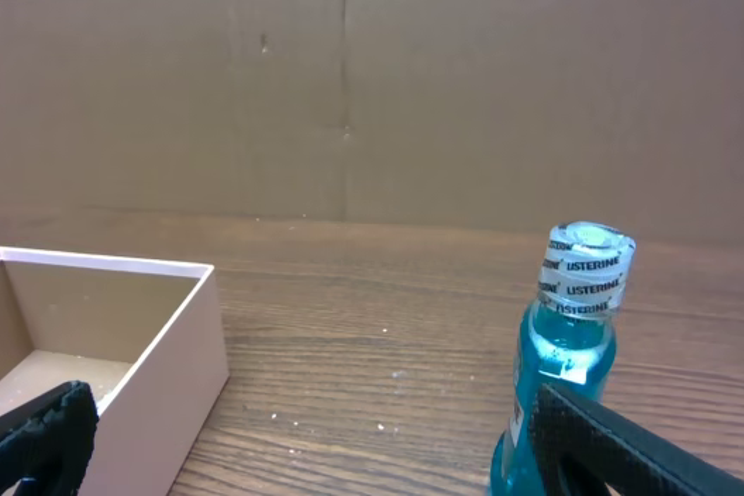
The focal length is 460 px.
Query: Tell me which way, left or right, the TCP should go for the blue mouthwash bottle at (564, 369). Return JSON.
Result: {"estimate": "right"}
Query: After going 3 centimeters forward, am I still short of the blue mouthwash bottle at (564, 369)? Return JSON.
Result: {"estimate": true}
